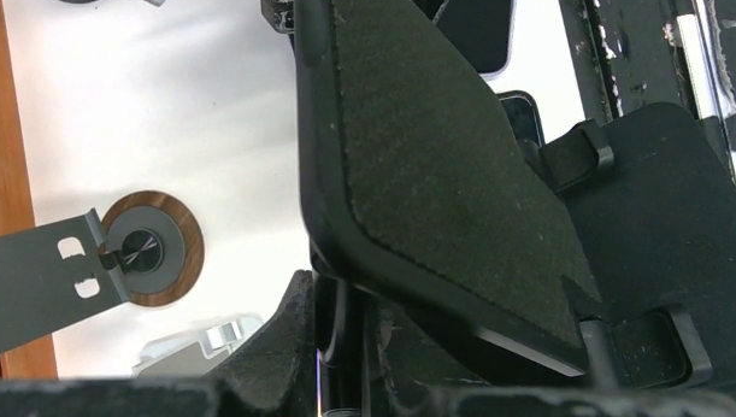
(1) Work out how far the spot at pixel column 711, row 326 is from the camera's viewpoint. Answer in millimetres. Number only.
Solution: 106
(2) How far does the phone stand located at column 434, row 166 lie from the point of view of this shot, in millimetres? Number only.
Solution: 80
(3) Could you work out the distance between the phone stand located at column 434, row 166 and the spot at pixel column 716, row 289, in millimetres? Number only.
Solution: 73
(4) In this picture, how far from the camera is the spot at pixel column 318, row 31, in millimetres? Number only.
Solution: 73
